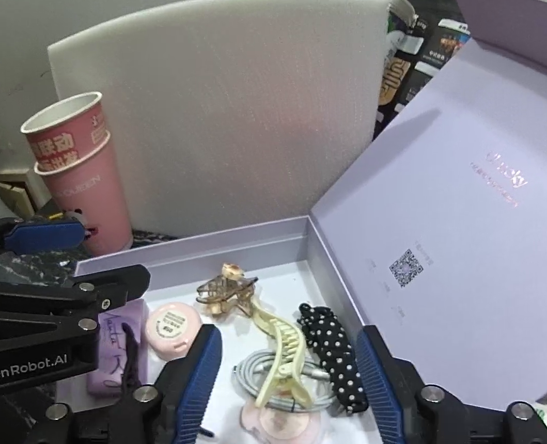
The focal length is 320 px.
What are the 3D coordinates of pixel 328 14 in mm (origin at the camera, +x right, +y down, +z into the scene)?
(36, -146, 186)

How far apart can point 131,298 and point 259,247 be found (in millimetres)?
156

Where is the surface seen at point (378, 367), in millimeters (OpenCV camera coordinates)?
(32, 44, 87)

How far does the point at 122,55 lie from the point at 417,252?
0.949 ft

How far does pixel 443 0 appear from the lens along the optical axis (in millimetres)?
227

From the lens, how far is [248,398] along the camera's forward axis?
203 mm

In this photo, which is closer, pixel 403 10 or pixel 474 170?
pixel 474 170

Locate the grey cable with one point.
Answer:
(261, 377)

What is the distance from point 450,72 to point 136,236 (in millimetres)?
375

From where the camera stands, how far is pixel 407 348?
16.5 centimetres

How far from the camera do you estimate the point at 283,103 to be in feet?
0.79

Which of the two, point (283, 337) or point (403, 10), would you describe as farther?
point (403, 10)

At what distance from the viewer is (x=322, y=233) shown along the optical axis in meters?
0.26

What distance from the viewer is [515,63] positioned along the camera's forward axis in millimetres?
161

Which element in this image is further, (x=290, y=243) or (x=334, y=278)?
(x=290, y=243)

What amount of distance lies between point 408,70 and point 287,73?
0.458 ft

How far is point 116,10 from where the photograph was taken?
1.404ft

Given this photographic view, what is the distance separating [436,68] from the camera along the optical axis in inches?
9.45
